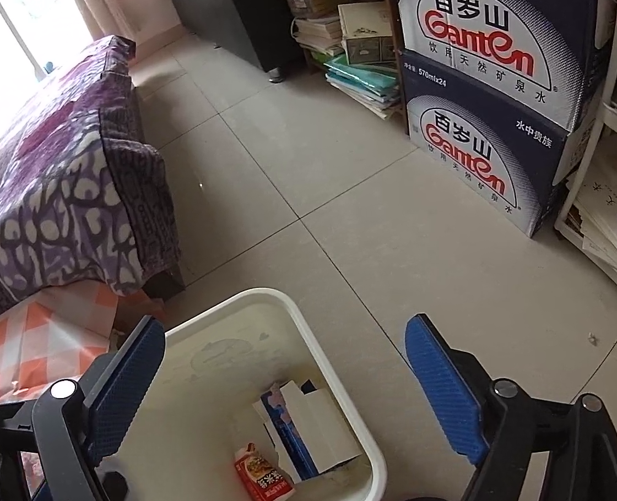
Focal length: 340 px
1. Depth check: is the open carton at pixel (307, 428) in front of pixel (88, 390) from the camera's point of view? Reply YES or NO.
NO.
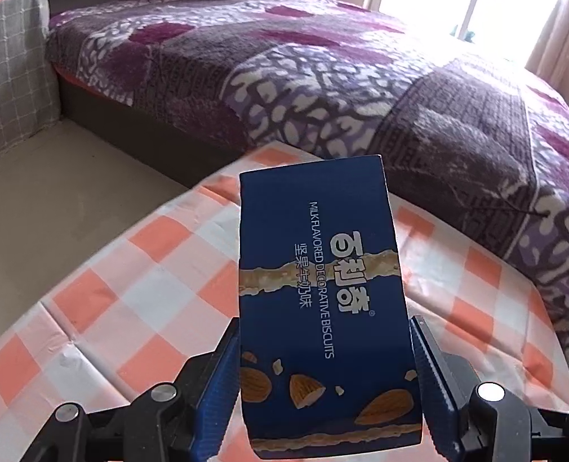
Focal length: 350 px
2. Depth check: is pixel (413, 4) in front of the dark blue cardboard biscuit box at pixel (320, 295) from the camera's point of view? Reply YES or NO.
NO.
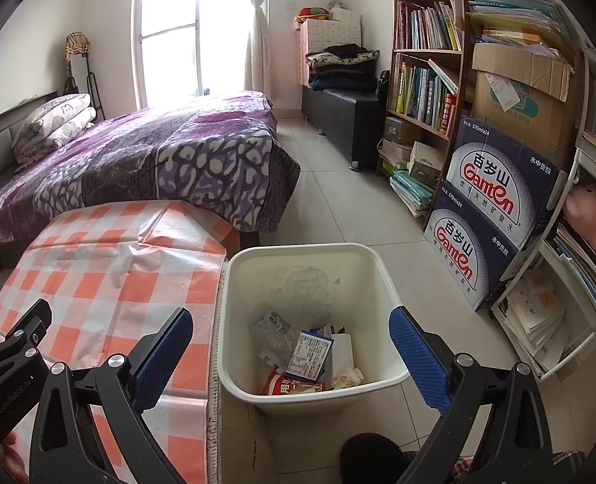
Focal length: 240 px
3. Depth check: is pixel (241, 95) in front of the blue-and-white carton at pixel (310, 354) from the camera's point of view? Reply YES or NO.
NO.
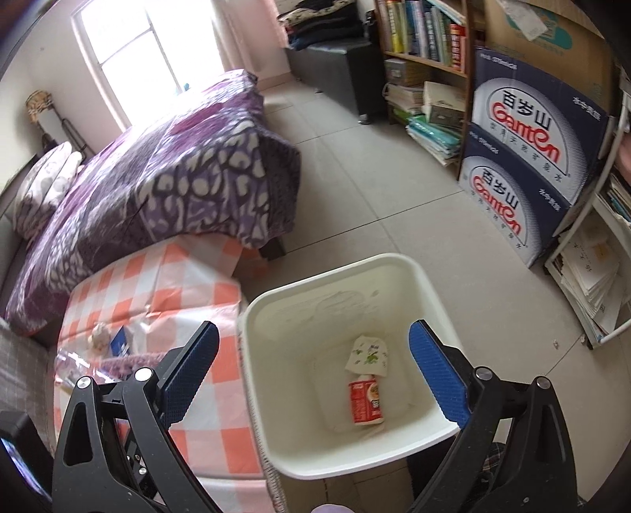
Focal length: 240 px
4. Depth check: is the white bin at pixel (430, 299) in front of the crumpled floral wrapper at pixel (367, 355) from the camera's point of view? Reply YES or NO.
YES.
